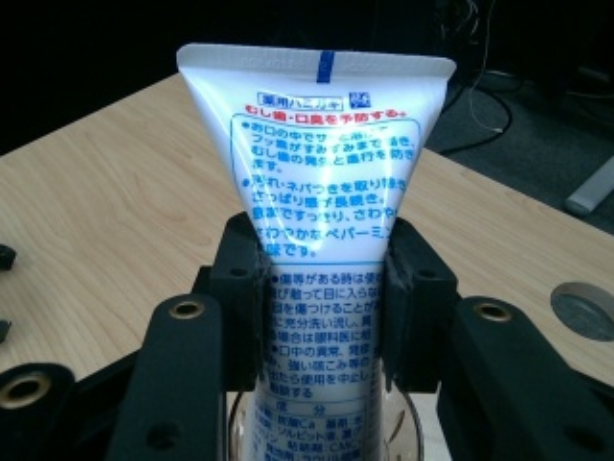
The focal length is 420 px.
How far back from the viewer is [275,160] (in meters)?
0.086

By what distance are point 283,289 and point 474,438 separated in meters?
0.043

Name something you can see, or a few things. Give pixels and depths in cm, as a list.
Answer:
- white tube (317, 181): 8.6 cm

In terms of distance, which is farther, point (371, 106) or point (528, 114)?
point (528, 114)

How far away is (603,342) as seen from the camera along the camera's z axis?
0.296 metres

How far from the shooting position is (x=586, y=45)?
134.3cm

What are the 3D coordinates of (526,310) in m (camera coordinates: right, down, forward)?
(0.160, 0.058, 0.314)

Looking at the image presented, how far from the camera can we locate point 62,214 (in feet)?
1.306

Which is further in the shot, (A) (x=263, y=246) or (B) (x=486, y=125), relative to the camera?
(B) (x=486, y=125)

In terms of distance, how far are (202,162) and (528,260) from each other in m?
0.322

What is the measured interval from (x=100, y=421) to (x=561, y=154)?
1672 millimetres

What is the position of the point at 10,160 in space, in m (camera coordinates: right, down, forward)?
(-0.346, -0.082, 0.463)

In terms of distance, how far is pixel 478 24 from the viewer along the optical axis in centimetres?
171.9

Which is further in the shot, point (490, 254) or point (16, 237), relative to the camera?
point (16, 237)

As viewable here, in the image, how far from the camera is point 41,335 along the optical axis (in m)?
0.310

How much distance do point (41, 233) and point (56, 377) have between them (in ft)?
1.280

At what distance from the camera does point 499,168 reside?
55.73 inches

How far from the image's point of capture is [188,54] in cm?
8.6
